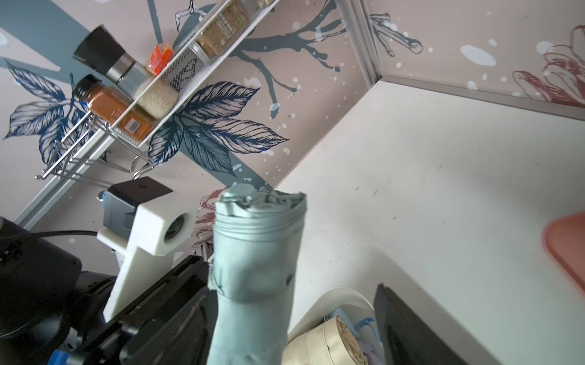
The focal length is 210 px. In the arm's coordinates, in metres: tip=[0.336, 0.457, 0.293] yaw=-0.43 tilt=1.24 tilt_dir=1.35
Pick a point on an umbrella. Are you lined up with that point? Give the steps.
Umbrella: at (256, 268)
Spot straight below the gripper: (402, 348)
Error right in the picture ≈ -0.018 m
Error up in the picture ≈ 0.014 m
Picture right, in the arm's axes = (cos(yaw), sin(yaw)) = (cos(-0.43), sin(-0.43)) = (0.909, -0.417)
Picture up, in the arm's axes = (-sin(yaw), cos(yaw)) = (0.417, 0.909)
Move = error right × picture right + error up × picture up = -0.018 × (0.909, -0.417) + 0.014 × (0.417, 0.909) = (-0.011, 0.020) m
New position = tip + move = (0.336, 0.457) + (-0.011, 0.020) = (0.325, 0.477) m
Distance to move = √((-0.011)² + 0.020²) = 0.023 m
Lined up (within 0.02 m)? 0.023 ≥ 0.02, so no
